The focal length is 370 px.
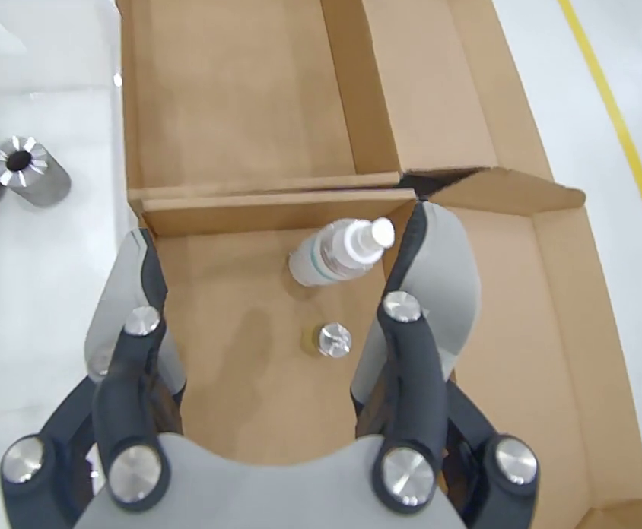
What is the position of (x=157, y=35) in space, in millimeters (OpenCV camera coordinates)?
(-161, -224, 317)

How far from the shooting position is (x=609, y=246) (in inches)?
52.77

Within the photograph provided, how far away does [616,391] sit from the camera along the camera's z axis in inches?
16.00

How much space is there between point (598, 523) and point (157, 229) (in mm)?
503

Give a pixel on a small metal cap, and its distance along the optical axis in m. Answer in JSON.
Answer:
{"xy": [332, 340], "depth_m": 0.280}

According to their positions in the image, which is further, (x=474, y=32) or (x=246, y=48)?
(x=474, y=32)

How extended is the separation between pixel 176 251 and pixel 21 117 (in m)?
0.181

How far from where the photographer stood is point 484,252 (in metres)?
0.343

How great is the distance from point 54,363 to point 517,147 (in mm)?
528

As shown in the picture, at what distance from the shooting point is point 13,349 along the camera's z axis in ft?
0.842

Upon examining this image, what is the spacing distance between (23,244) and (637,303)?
1.747m

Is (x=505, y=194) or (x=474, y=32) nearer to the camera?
(x=505, y=194)

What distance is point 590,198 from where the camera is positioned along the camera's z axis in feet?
4.424

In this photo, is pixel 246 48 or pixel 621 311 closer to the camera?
pixel 246 48

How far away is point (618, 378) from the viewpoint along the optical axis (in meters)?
0.407

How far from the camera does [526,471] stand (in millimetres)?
74

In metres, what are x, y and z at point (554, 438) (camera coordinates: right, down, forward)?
(0.219, 0.165, 0.366)

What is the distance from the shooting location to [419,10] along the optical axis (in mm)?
390
